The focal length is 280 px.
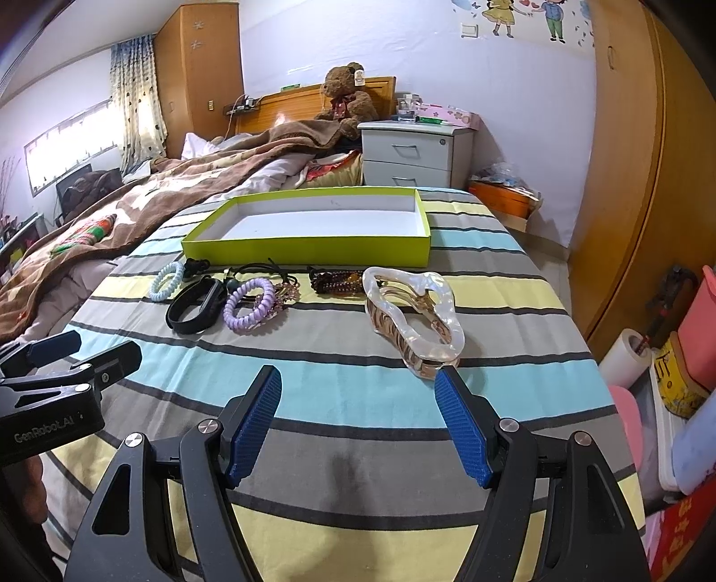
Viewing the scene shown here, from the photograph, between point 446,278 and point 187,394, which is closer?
point 187,394

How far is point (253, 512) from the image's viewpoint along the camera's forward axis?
0.103 metres

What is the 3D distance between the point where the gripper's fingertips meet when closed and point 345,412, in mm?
38

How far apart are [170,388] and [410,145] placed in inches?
42.29

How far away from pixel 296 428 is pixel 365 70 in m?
1.767

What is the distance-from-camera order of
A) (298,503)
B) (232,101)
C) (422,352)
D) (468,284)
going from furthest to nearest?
(232,101)
(468,284)
(422,352)
(298,503)

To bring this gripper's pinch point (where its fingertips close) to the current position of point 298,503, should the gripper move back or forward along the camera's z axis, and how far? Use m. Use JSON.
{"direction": "back", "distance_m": 0.019}

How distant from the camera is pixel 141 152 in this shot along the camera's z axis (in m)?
1.763

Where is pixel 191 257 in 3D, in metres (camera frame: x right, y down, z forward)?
(-0.194, -0.052, 0.281)

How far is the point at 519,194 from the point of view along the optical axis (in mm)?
1004

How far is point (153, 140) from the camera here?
178.5 cm

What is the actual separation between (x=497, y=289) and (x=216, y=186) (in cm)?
94.3

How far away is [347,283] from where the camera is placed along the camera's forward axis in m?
0.236

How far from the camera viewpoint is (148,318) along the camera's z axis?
0.725 feet

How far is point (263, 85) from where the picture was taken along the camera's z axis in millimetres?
1615

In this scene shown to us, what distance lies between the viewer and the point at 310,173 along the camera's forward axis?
98.5 centimetres

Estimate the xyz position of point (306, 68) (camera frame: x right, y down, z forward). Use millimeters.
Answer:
(-344, -1608, 1378)

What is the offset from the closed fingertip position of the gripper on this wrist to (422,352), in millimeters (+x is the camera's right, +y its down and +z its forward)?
(36, -8, 20)

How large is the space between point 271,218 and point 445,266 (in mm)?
255

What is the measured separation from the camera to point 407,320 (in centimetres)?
20.9

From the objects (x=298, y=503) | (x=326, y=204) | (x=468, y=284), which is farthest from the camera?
(x=326, y=204)

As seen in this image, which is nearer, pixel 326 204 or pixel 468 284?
pixel 468 284

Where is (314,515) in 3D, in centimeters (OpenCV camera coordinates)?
(-2.1, 10.6, 10.5)

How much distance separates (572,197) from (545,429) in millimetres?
1447

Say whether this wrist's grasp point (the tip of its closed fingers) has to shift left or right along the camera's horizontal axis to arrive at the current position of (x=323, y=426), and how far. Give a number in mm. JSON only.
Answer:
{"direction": "left", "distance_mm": 20}

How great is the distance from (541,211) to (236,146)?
5.449 ft

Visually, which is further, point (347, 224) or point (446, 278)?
point (347, 224)
